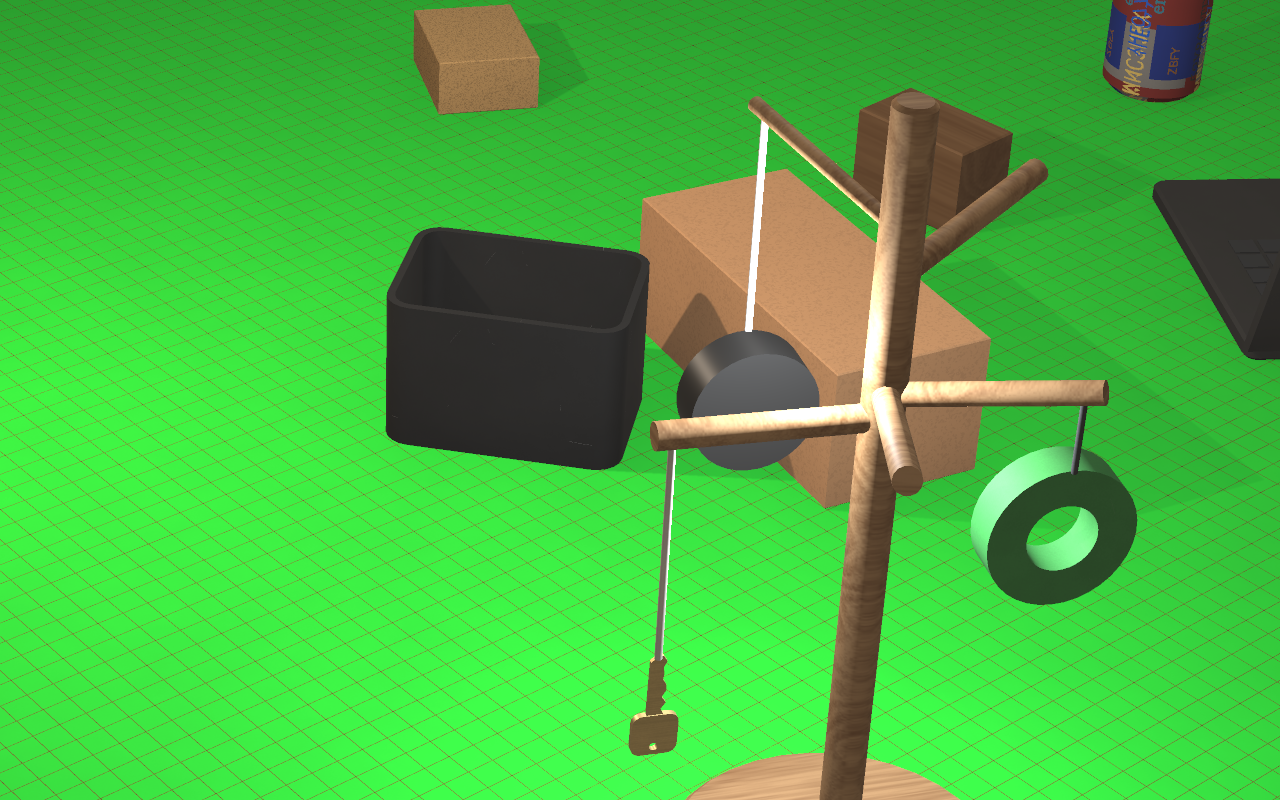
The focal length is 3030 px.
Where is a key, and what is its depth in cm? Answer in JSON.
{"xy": [654, 718], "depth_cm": 131.3}
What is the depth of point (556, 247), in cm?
171.7
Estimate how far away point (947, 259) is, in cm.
190.9
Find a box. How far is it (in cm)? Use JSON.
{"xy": [475, 59], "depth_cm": 203.5}
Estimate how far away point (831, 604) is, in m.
1.582
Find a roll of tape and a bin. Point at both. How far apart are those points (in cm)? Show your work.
Roll of tape: at (1068, 555), depth ≈ 127.7 cm
Bin: at (516, 361), depth ≈ 165.3 cm
Gap in the image plane ≈ 26.2 cm
Depth gap = 165.3 − 127.7 = 37.6 cm
Distance = √(gap in the image plane² + depth gap²) = √(26.2² + 37.6²) = 45.8 cm
